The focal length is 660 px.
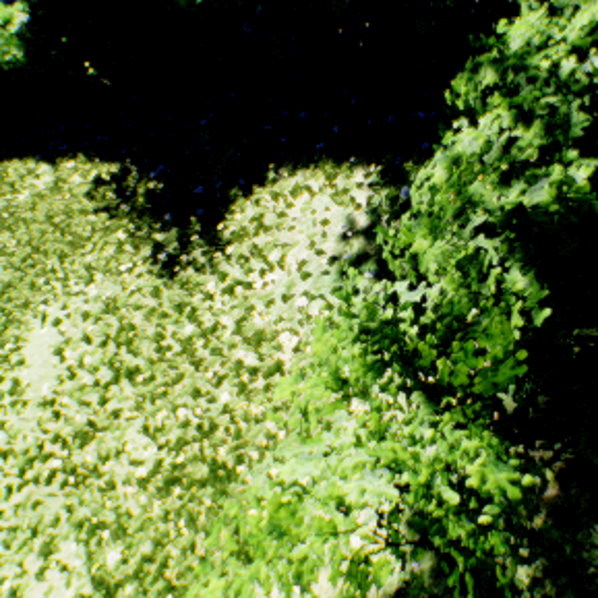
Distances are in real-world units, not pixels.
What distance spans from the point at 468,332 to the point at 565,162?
957 millimetres

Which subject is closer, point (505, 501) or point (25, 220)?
point (505, 501)

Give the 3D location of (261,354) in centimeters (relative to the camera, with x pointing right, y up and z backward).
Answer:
(-25, -45, -555)

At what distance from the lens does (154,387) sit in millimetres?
6147

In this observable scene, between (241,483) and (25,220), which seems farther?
(25,220)

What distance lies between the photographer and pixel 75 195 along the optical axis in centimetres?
1015

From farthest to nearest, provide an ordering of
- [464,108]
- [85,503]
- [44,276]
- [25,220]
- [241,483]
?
[25,220] → [44,276] → [85,503] → [241,483] → [464,108]

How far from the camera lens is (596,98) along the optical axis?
296 cm

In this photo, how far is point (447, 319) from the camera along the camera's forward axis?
2.57 meters

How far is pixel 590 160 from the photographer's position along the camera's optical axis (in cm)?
272

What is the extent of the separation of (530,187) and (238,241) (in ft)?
14.1

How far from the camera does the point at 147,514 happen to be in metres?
5.39

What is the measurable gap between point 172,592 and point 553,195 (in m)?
3.70

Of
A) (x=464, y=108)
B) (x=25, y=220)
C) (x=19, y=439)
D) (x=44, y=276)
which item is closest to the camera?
(x=464, y=108)

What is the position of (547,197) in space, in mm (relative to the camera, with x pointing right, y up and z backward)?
(1082, 440, -2702)

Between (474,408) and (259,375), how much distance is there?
283cm

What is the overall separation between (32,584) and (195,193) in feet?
14.0

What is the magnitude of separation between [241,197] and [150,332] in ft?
5.57

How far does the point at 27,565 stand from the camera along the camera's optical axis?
19.4 feet

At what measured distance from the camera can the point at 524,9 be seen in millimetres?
3755

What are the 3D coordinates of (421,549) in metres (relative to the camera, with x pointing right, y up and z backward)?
(0.72, -1.42, -3.73)

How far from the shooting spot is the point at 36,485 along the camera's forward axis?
642 centimetres

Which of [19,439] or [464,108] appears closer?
[464,108]
